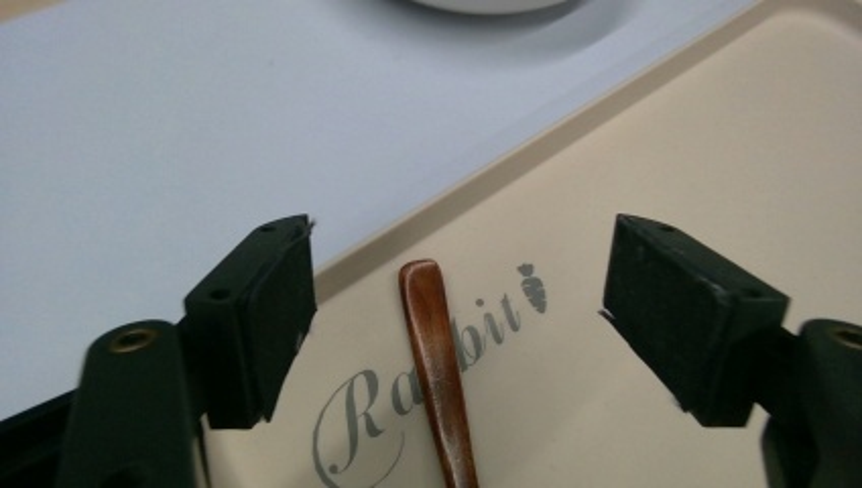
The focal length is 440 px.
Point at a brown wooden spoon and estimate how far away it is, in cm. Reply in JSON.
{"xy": [419, 279], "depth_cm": 16.6}
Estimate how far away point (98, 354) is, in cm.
6.4
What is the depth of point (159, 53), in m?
0.224
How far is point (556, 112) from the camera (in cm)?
21.3
